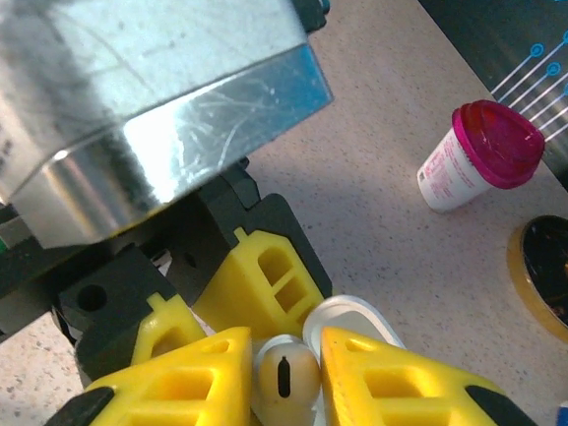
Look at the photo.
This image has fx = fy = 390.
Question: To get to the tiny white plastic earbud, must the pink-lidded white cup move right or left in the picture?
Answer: left

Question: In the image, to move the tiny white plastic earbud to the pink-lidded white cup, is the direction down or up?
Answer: up

